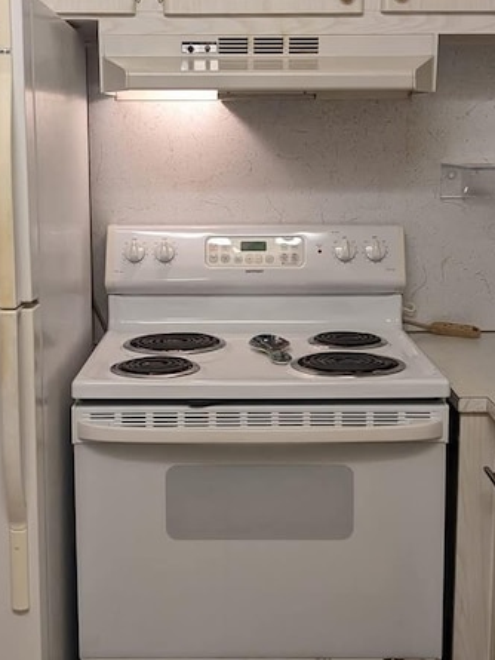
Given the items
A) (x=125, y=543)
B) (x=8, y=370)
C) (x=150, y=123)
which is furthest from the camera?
(x=150, y=123)

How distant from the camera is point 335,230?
2.54 meters

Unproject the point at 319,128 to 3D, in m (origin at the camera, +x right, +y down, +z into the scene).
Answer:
(0.19, -0.54, 2.61)

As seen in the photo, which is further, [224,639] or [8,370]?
[224,639]

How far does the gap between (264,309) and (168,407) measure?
61 cm

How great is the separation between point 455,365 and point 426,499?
0.39 metres

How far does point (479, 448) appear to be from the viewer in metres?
2.09

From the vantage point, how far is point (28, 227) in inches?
69.1

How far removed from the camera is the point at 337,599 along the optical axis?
2.10 metres

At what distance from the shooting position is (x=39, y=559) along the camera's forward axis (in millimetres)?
1887

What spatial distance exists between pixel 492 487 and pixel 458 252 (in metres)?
0.80

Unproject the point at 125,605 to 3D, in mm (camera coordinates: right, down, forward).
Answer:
(-262, 589, 2098)

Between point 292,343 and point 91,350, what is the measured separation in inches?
21.9

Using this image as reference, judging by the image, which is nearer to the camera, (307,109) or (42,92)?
(42,92)

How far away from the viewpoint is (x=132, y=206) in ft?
8.64

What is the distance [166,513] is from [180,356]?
0.38 meters

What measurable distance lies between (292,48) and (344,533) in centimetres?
109

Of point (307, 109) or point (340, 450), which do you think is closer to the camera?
point (340, 450)

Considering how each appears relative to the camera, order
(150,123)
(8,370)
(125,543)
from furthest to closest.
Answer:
1. (150,123)
2. (125,543)
3. (8,370)

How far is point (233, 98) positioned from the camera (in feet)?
8.41

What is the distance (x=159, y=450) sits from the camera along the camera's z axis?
2041mm

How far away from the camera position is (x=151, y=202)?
2.63 m

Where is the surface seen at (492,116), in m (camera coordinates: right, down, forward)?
(0.66, -0.57, 2.60)
